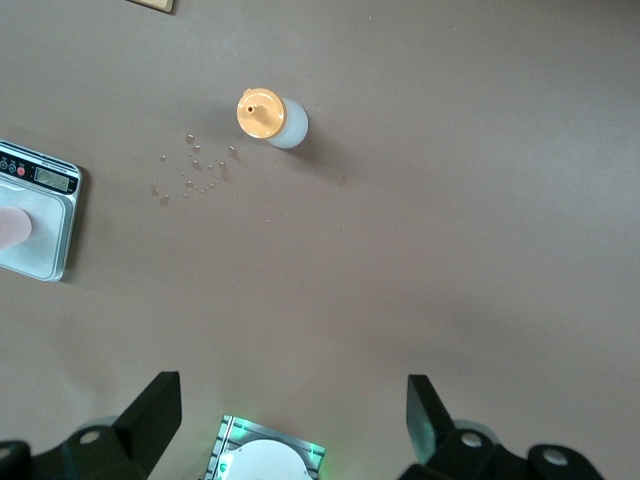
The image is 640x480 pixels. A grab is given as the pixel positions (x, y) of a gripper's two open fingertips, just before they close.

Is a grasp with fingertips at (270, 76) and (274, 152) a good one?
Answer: Yes

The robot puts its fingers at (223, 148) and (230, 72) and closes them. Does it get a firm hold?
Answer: No

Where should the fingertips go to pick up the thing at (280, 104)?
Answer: [[257, 147], [280, 85]]

